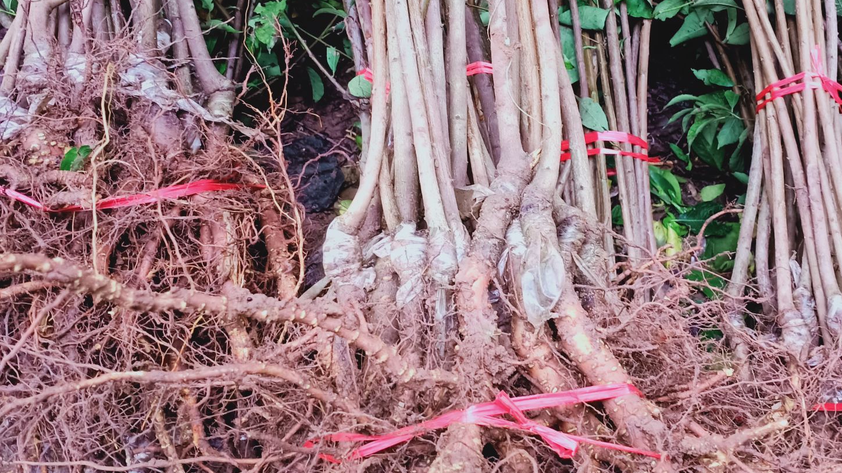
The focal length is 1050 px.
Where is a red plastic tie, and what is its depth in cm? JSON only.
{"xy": [497, 419], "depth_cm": 59.7}
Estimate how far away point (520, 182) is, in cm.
70.9
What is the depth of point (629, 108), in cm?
92.3
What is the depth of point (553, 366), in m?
0.634
